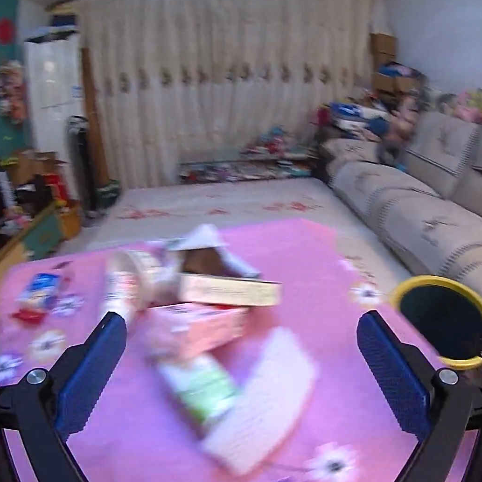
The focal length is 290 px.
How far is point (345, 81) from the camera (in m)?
2.49
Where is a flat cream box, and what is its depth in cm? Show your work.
Position in the image: (229, 289)
Opposite edges: (179, 287), (281, 296)
Size in the image = √((281 − 179)² + (296 − 287)²) = 102 px
Real size ≈ 12.6 cm
Distance from the camera = focal length × real size / size in the image = 290 × 12.6 / 102 = 35.8 cm
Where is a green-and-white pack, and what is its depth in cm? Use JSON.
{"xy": [206, 390], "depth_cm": 22.7}
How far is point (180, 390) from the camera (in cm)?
23.0
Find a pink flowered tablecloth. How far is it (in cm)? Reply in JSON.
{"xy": [157, 457], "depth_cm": 20.7}
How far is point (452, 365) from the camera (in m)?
0.30
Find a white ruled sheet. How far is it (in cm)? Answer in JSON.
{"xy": [260, 401], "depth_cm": 21.9}
